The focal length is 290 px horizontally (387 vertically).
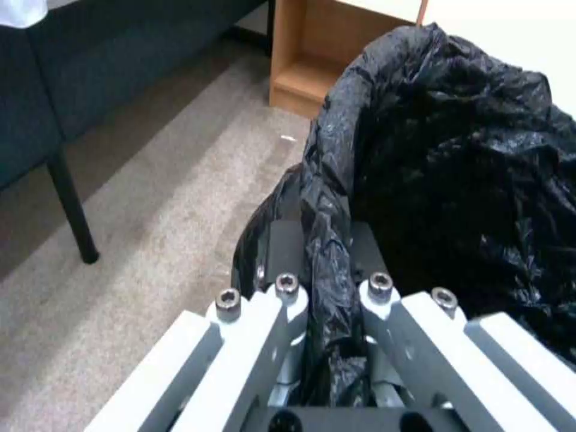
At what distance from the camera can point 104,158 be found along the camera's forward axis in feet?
2.351

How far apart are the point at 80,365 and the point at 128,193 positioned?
0.308m

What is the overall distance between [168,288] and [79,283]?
15.2cm

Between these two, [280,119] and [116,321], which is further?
[280,119]

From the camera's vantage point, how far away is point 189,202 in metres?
0.665

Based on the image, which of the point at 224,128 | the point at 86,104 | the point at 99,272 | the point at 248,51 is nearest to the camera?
the point at 86,104

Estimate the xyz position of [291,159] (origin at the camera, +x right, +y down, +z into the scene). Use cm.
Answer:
(1.2, -11.6, 81.0)

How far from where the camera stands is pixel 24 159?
0.370 meters

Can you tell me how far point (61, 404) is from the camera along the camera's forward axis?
401mm

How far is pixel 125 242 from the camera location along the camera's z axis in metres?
0.576

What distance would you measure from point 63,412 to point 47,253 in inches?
9.85

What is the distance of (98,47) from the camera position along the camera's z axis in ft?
1.417

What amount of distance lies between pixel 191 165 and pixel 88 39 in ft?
1.142

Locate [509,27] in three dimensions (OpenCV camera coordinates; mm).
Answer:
(760, -486, 992)

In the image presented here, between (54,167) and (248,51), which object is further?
(248,51)

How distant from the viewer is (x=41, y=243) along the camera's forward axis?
55.0 cm

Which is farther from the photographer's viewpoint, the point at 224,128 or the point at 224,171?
the point at 224,128

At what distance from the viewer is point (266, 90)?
1050 mm

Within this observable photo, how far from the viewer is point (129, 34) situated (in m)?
0.481

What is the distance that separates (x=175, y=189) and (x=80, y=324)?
0.290 meters

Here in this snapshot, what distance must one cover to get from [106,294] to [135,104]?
0.540 m

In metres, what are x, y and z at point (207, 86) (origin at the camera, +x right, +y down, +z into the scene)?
(-0.277, -0.337, 1.013)

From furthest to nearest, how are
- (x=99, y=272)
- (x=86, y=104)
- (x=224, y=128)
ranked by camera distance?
(x=224, y=128) > (x=99, y=272) > (x=86, y=104)
